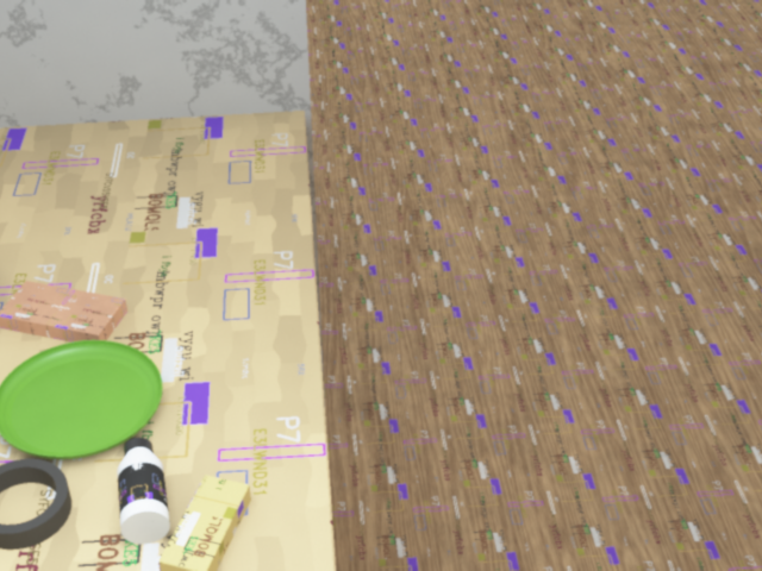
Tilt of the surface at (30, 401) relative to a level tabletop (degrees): 0 deg
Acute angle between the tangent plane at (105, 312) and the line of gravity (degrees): 89 deg
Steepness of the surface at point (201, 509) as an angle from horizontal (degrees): 0 deg
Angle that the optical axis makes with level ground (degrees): 37 deg
